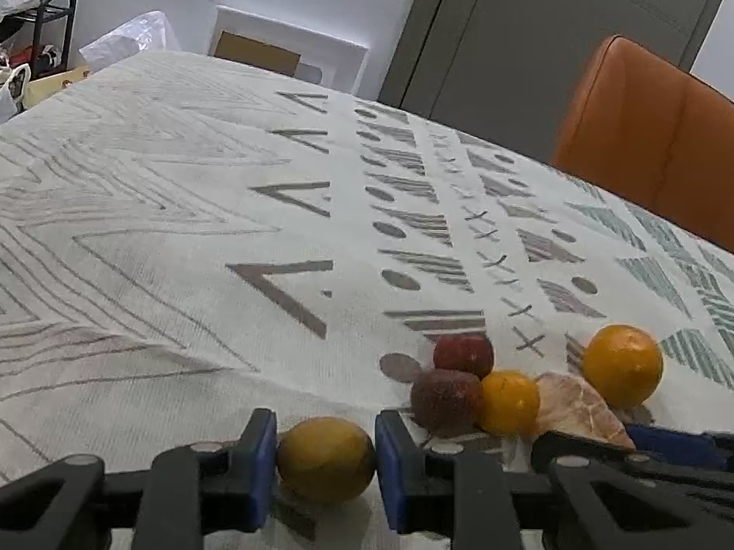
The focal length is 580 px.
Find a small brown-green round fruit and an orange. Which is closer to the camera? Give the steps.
Small brown-green round fruit: at (324, 460), depth: about 13.2 cm
Orange: at (624, 362), depth: about 22.2 cm
Compare the depths: 13.2 < 22.2
Closer: small brown-green round fruit
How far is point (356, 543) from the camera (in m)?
0.148
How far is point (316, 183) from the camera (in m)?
0.307
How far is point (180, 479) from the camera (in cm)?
8.9
